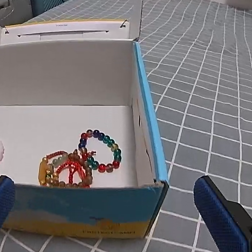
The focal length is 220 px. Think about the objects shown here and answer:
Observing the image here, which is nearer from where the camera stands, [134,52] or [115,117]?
[134,52]

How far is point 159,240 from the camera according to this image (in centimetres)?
21.5

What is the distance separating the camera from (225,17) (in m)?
0.901

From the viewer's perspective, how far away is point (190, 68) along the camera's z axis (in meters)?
0.527

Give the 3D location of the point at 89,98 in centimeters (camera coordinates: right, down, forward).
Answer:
(-6.1, -4.5, 36.9)

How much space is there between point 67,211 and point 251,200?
232mm

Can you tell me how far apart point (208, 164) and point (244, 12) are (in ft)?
3.469

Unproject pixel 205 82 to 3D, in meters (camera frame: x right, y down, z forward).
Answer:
(0.181, -0.096, 0.472)

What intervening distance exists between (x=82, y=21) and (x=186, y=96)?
1.056ft

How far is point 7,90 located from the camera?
348 mm

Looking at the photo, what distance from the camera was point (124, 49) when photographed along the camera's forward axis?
1.022 ft

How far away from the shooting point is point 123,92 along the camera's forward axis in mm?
364

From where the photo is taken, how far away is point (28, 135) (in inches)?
12.66

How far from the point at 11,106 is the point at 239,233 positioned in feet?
1.308

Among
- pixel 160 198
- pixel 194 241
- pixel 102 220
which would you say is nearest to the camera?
pixel 160 198

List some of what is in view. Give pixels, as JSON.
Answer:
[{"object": "multicolour bracelet", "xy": [101, 151]}]

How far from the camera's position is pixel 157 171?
0.150m

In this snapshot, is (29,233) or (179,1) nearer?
(29,233)
